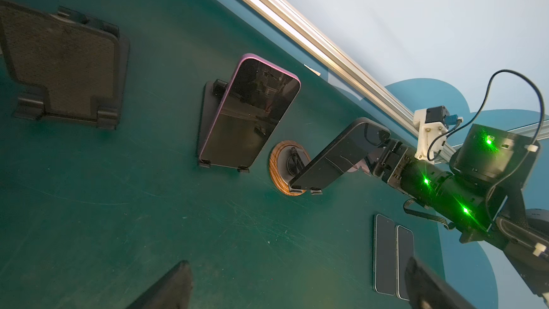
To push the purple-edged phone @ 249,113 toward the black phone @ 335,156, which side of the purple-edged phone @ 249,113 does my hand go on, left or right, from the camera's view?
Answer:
Left.
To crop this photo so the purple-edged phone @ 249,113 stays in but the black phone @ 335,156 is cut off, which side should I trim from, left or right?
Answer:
Right.
